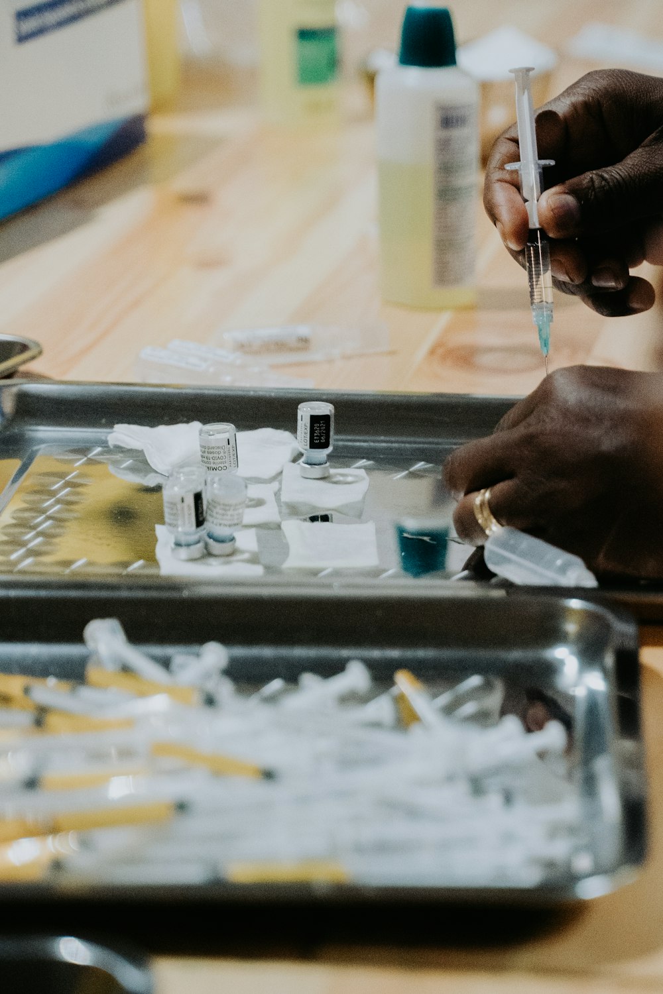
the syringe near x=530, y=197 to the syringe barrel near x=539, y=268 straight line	0.03 metres
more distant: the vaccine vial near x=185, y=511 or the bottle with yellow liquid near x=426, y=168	the bottle with yellow liquid
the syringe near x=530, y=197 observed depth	0.72 metres
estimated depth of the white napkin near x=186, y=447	0.70 metres
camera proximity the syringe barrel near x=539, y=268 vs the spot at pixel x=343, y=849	the spot at pixel x=343, y=849
